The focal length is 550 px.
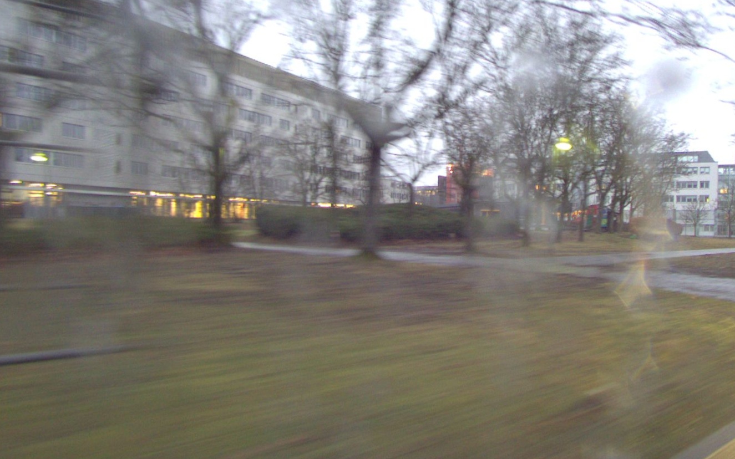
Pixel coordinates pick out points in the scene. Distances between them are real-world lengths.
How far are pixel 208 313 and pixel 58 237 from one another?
418 inches

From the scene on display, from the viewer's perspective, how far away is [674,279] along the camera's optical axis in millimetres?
13589

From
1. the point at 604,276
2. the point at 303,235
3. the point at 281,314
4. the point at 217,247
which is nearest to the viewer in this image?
the point at 281,314

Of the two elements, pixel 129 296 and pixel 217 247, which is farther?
pixel 217 247

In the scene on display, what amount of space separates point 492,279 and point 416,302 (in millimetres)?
3880

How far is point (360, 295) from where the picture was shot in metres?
8.83

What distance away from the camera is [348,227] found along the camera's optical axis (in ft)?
80.3

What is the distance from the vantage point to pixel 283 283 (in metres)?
10.4

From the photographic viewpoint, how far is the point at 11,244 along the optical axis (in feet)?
43.2

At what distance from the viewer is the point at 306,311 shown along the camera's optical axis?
24.4ft

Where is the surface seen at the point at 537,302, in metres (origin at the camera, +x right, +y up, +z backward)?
(2.71, -1.12, -8.59)

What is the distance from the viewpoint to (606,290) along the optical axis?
34.1 ft

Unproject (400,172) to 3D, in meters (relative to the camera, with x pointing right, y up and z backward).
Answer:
(1.90, 3.11, -31.11)

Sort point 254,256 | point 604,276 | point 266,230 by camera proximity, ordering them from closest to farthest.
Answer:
1. point 604,276
2. point 254,256
3. point 266,230

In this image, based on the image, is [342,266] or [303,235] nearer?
[342,266]

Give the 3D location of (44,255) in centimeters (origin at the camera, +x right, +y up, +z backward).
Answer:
(-767, -59, -1381)

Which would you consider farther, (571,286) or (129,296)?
(571,286)

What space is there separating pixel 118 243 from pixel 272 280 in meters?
7.17

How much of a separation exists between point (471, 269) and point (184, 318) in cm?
831

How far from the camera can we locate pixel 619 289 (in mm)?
10507

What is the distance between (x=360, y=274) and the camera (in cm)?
1208

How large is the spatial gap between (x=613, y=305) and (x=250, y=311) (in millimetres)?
5556

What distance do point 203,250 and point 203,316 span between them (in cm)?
1135
